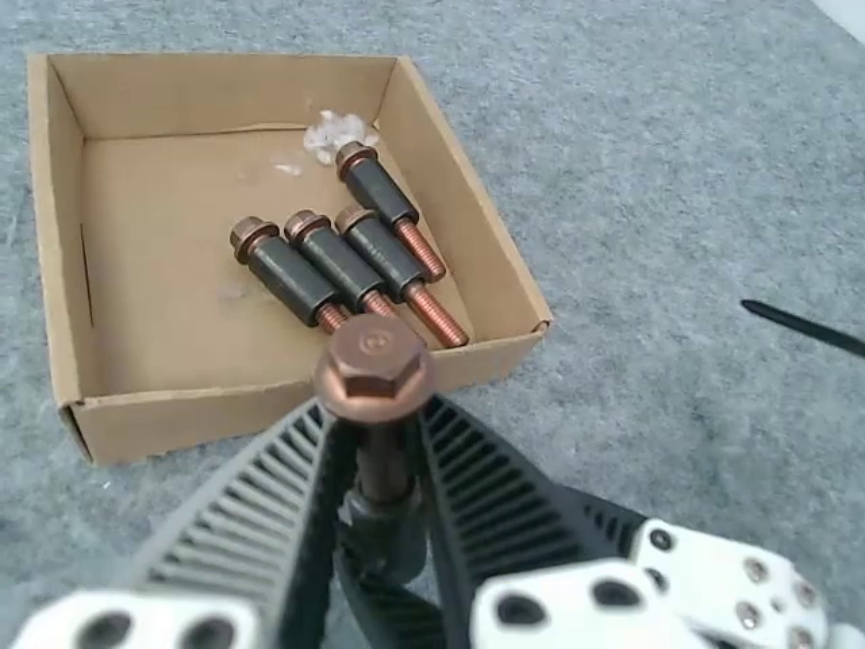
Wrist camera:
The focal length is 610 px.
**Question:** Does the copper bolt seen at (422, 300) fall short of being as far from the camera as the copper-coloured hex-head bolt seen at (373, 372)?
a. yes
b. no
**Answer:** b. no

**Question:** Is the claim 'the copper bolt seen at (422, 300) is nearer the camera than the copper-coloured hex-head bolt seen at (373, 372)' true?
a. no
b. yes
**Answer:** a. no

